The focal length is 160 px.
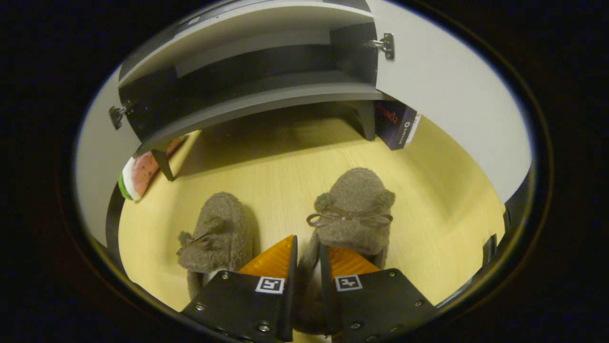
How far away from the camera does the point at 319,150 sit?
0.282 metres

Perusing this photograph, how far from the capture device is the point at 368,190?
13.8 cm

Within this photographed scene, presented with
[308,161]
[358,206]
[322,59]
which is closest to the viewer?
[358,206]

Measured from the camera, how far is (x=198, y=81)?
31.5 centimetres

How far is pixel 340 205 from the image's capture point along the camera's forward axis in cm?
13.6

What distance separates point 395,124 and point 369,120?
52mm

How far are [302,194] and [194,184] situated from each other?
218 mm

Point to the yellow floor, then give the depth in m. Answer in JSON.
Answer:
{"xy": [428, 200], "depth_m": 0.193}

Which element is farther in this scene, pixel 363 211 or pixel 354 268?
pixel 363 211

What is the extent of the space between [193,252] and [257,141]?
275 millimetres

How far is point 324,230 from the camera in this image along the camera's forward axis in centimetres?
12.3

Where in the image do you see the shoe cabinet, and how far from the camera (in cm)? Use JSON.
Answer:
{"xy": [257, 102], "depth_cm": 18.0}

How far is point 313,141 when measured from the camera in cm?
30.2

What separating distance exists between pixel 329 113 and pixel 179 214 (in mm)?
443

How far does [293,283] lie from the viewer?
0.232 ft

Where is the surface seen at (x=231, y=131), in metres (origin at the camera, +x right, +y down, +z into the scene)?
(-0.196, -0.132, 0.360)

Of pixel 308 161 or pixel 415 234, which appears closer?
pixel 415 234

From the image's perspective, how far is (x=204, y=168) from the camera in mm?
274

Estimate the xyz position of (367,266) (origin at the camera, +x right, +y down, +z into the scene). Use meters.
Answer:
(0.043, 0.072, 0.082)
